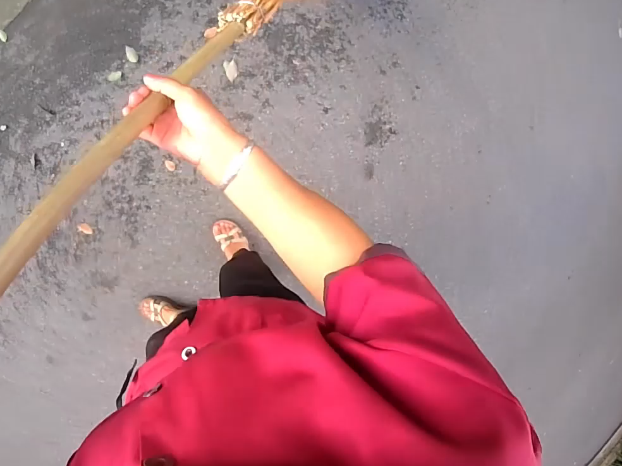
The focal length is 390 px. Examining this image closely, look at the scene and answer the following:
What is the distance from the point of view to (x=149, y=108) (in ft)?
1.248

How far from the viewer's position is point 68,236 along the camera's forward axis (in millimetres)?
1156

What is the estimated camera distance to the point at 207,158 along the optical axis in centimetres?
39.0

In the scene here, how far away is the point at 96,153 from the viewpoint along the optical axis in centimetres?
31.7

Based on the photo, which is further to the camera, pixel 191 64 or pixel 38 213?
pixel 191 64

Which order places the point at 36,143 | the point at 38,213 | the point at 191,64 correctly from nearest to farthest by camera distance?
the point at 38,213
the point at 191,64
the point at 36,143

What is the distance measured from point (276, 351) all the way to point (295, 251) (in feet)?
0.436

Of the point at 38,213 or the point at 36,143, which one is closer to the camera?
the point at 38,213

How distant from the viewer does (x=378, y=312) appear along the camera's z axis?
0.952 ft

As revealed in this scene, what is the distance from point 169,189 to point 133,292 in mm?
387

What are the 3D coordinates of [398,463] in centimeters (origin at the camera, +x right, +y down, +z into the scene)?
(5.1, 11.9, 17.5)

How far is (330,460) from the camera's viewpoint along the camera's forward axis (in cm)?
19.0

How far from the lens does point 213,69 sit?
1.177 m

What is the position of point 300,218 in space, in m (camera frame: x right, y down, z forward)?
(-0.011, -0.014, 0.390)

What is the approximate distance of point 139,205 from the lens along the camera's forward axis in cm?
119.5

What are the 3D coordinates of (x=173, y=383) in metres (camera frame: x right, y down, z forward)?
(-0.109, 0.127, 0.293)

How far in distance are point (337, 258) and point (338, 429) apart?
20.3cm

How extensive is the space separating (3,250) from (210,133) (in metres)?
0.230

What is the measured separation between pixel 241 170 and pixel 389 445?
0.295 m

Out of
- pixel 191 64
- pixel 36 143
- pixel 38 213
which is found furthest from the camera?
pixel 36 143

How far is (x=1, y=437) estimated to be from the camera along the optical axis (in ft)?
3.906

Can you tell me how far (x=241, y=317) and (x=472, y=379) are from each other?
0.345m
